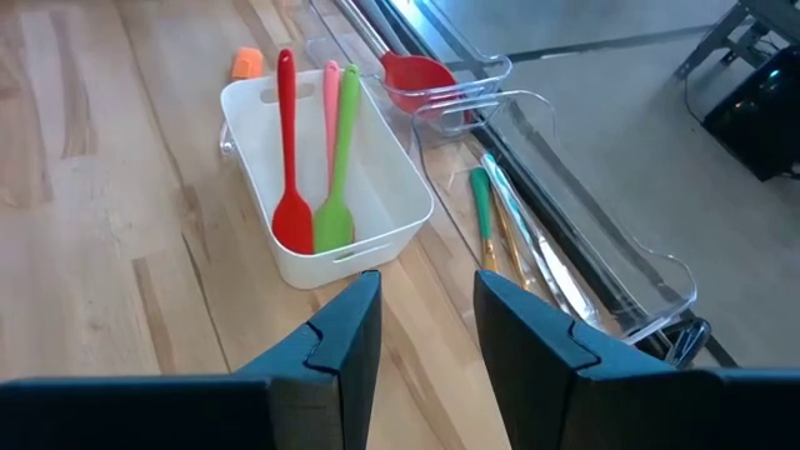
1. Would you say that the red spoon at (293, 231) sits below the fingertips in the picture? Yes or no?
No
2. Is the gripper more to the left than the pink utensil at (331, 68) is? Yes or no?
No
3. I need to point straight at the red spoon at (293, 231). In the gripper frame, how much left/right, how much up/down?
Left: 0.106 meters; down: 0.082 meters
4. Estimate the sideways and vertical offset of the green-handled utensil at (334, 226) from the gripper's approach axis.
Left: 0.070 meters; down: 0.081 meters
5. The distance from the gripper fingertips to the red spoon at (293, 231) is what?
Around 0.278 meters
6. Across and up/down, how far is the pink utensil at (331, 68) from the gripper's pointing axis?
Left: 0.079 meters; up: 0.056 meters
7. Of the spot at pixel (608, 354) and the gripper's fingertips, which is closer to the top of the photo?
The gripper's fingertips
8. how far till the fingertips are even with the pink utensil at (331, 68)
Around 0.342 meters
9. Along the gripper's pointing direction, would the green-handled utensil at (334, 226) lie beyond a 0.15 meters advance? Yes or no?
Yes
